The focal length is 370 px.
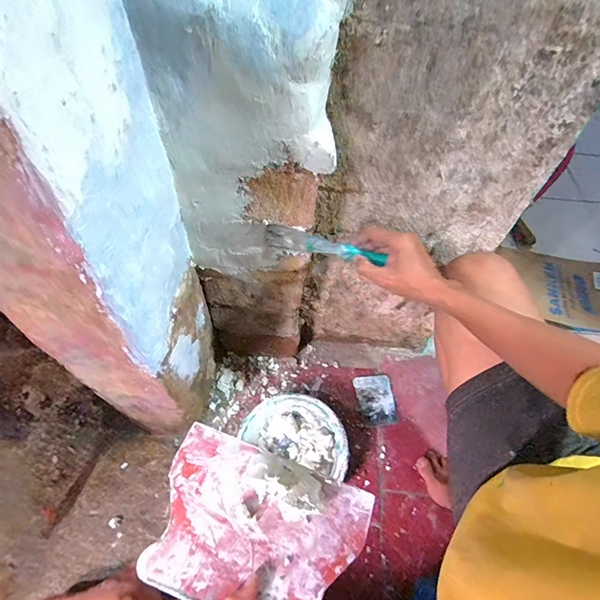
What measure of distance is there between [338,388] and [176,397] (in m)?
0.35

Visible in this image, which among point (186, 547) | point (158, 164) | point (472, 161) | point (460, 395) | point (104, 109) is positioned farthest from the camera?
point (460, 395)

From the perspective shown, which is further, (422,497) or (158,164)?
(422,497)

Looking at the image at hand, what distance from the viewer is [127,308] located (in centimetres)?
36.9

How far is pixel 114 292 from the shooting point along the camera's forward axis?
13.38 inches

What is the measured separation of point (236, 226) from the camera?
0.49m

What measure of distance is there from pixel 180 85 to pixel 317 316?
19.67 inches

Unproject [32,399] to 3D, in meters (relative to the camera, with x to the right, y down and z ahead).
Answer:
(-0.581, 0.217, 0.798)

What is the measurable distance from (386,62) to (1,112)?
0.32 meters

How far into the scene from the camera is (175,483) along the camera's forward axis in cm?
37.9

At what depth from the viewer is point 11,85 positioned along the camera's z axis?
0.627 ft

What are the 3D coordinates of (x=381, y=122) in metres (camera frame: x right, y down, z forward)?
(0.091, -0.199, 0.412)

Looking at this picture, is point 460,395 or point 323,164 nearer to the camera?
point 323,164

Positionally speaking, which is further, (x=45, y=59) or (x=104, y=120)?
(x=104, y=120)

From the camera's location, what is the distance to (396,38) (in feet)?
1.13

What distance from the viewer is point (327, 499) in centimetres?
38.6

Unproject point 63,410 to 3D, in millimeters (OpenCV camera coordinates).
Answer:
(-501, 234, 779)

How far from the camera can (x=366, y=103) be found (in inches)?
15.63

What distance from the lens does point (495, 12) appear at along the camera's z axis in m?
0.32

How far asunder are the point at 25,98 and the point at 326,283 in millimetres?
512

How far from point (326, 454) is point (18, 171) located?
2.014 feet

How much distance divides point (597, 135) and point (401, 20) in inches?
10.26

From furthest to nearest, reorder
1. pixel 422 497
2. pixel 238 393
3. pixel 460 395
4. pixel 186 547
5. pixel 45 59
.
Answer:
pixel 238 393 > pixel 422 497 > pixel 460 395 > pixel 186 547 > pixel 45 59
